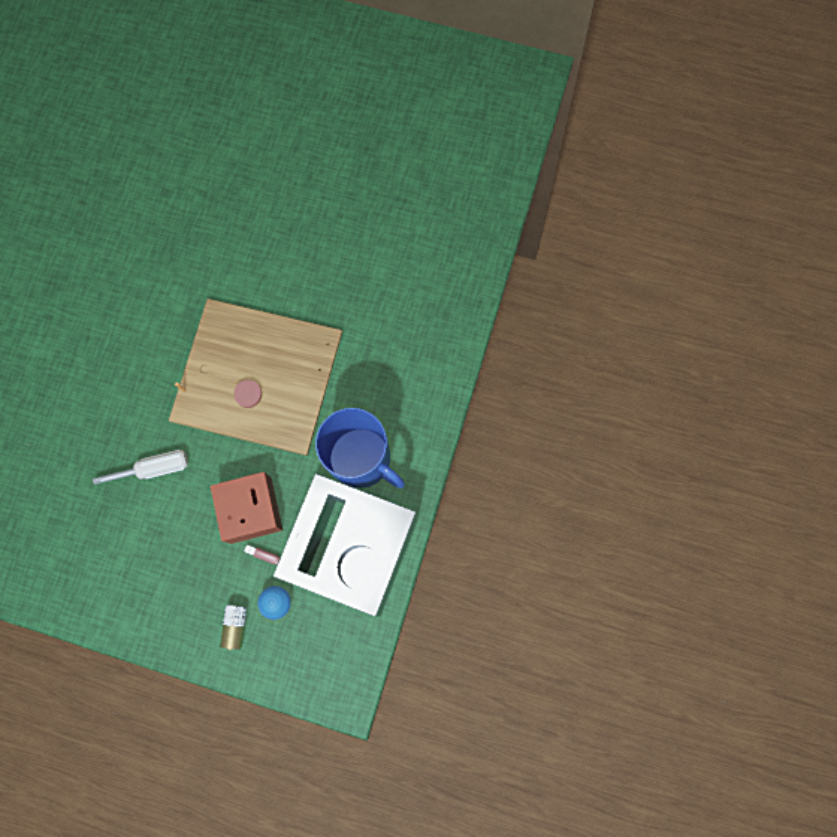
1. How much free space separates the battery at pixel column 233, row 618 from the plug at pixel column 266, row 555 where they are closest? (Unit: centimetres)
6.0
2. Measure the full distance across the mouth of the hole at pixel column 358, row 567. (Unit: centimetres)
5.2
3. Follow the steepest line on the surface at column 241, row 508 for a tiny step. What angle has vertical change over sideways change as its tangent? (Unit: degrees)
0
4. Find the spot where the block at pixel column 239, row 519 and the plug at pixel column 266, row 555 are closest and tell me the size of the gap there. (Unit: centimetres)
0.8
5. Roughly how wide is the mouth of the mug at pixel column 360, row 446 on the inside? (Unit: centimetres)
8.0
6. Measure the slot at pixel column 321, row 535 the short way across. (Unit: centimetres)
2.4
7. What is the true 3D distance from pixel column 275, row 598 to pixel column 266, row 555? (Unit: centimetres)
6.3
